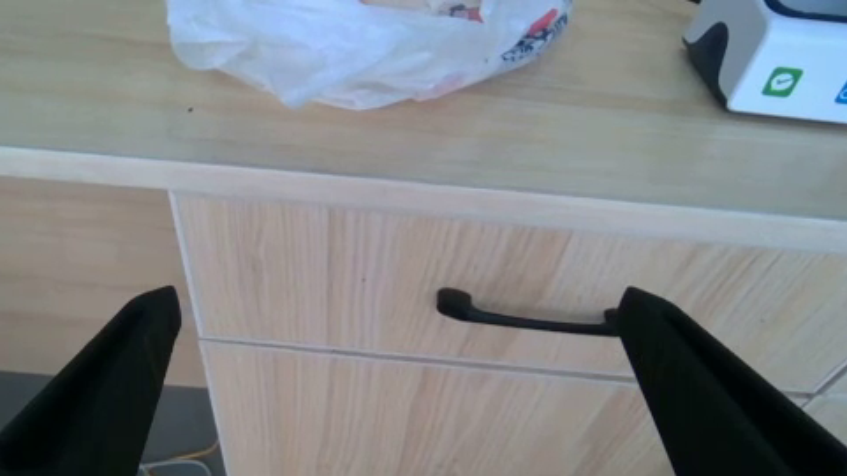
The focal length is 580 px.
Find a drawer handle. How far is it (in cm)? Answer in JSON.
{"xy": [456, 307], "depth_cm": 35.2}
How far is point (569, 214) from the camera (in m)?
0.294
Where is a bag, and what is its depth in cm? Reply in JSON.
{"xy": [354, 55], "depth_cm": 29.3}
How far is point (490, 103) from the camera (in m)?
0.343
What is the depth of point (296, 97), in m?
0.322
